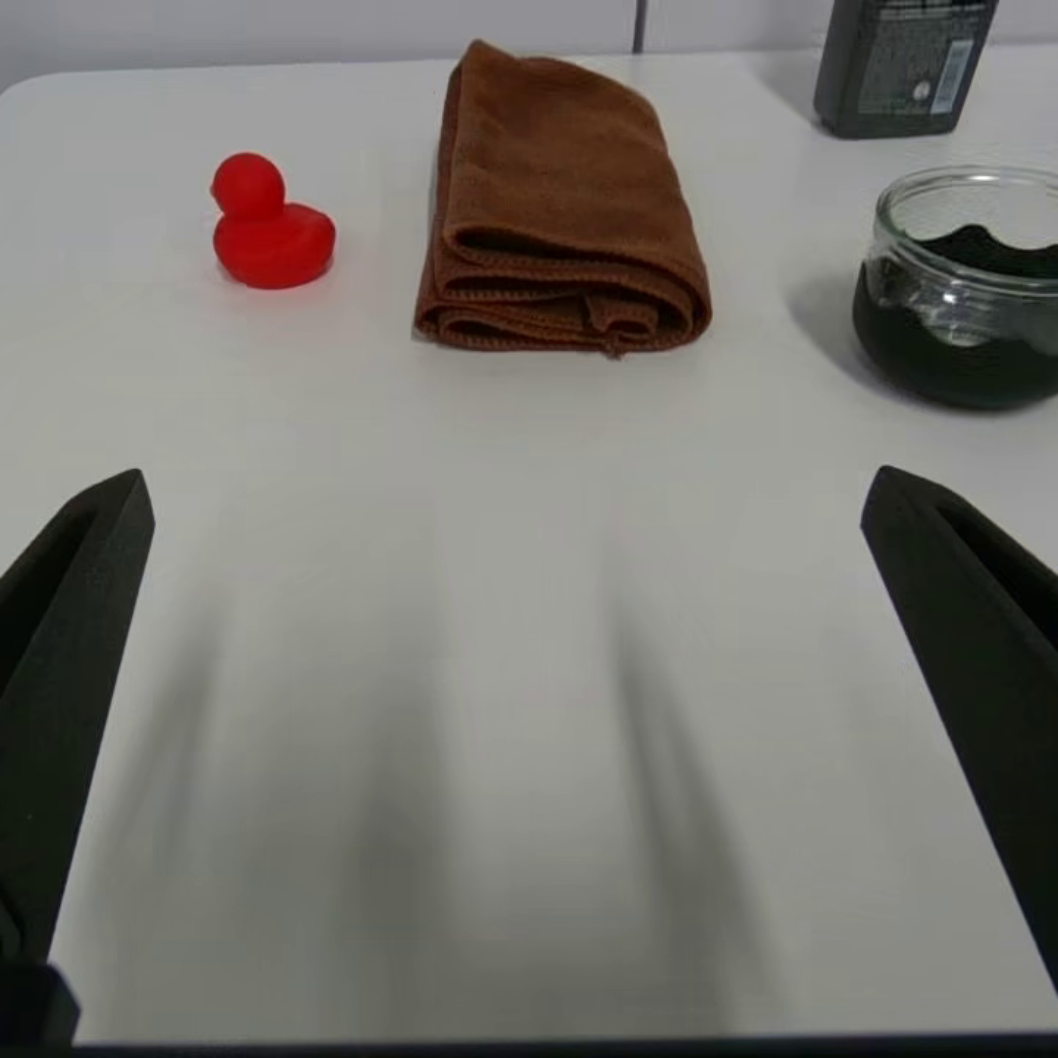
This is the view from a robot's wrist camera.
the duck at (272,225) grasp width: 36mm.
